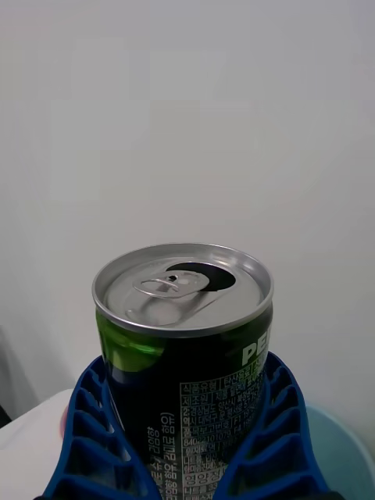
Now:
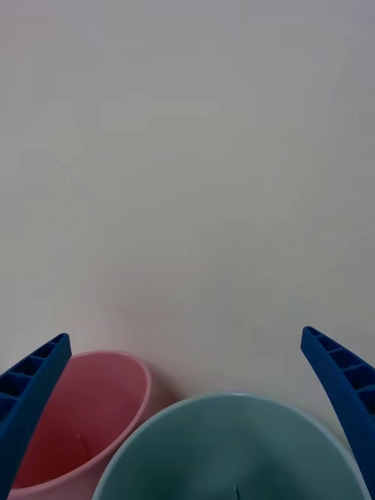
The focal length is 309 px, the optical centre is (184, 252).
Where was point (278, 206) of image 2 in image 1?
[305, 239]
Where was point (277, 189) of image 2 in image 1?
[304, 225]
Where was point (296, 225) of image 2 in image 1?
[321, 255]
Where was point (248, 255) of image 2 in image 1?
[281, 280]
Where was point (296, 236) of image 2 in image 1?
[322, 264]
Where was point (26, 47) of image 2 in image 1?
[97, 110]
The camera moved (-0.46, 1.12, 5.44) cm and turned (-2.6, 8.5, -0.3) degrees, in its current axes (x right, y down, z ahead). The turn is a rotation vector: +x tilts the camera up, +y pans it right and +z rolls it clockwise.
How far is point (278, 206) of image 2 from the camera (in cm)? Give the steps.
Match in image 1: (305, 239)
Lens distortion: small
With the camera's turn undone = (305, 239) rotated by (2.6, -8.5, 0.3) degrees = (255, 226)
Disparity in x = 255 - 278 = -23 px
Pixels from centre = 255 - 184 = 71 px
Depth = (focal length * move right - pixels from centre * move ahead) / disparity = (309 * (-0.46) - 71 * 5.44) / (-23) = (-142.14 - 386.24) / (-23) = -528.38 / (-23) = 23.0 cm
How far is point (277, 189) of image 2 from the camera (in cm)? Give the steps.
Match in image 1: (304, 225)
Lens distortion: small
With the camera's turn undone = (304, 225) rotated by (2.6, -8.5, 0.3) degrees = (254, 213)
Disparity in y = 213 - 189 = 24 px
Pixels from centre = 213 - 252 = -39 px
Depth = (focal length * move down - pixels from centre * move ahead) / disparity = (309 * 1.12 - (-39) * 5.44) / 24 = (346.08 - (-212.16)) / 24 = 558.24 / 24 = 23.3 cm
